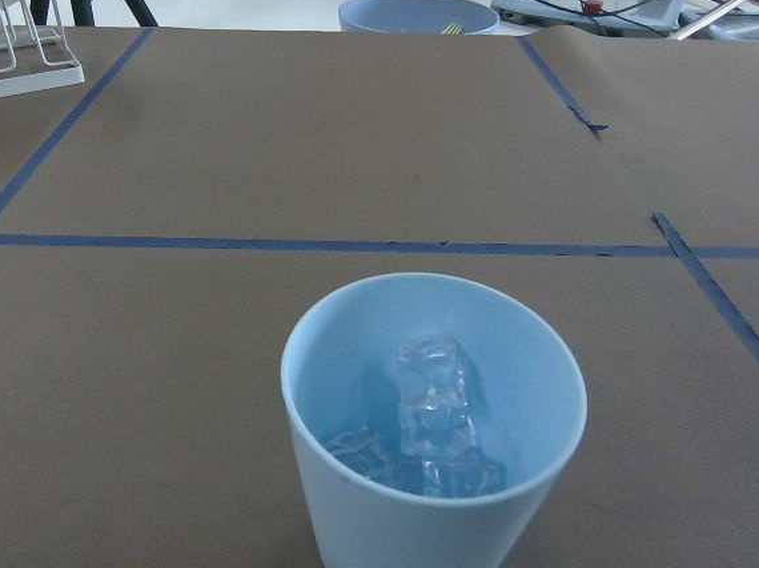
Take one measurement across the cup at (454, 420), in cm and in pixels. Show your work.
Physical span ~ 7.0 cm
Opposite edges: (289, 420), (585, 420)
Apparent span = 585 - 289 = 296 px
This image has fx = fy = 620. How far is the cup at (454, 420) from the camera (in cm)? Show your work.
Depth = focal length * physical span / apparent span = 620 * 7.0 / 296 = 14.7 cm
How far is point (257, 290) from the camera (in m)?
0.32
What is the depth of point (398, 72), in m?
0.57
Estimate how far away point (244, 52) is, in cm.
60.9
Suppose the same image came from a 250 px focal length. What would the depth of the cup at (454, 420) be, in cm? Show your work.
Depth = focal length * physical span / apparent span = 250 * 7.0 / 296 = 5.9 cm
